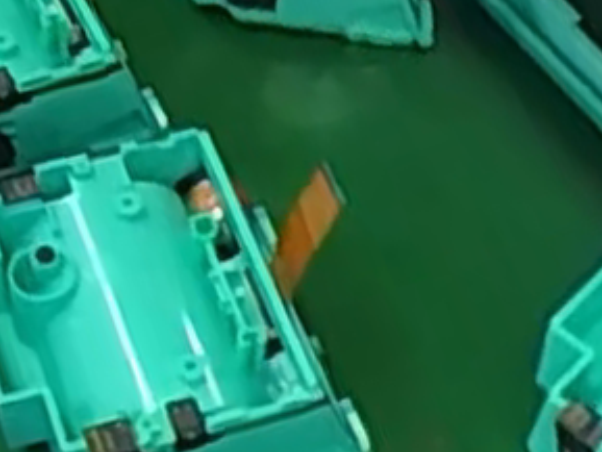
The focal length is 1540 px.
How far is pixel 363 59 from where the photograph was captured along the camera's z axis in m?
0.434

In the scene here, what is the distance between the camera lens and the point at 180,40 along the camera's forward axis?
443 millimetres

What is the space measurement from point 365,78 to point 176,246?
0.382 feet

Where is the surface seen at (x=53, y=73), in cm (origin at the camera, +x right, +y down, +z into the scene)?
(-5.9, -3.6, 36.2)

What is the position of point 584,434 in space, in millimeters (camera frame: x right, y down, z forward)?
(56, 42, 318)

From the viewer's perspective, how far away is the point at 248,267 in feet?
1.177

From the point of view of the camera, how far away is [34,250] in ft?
1.092

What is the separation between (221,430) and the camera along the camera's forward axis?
1.028 feet

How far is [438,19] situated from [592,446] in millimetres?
163

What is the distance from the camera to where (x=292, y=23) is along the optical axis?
1.406 feet

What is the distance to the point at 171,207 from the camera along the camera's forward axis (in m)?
0.346

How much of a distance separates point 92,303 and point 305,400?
0.052 m

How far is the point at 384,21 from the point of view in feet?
1.388

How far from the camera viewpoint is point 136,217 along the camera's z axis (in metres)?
0.341

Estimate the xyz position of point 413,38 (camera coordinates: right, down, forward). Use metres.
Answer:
(0.031, -0.052, 0.428)

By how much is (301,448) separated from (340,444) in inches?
0.43
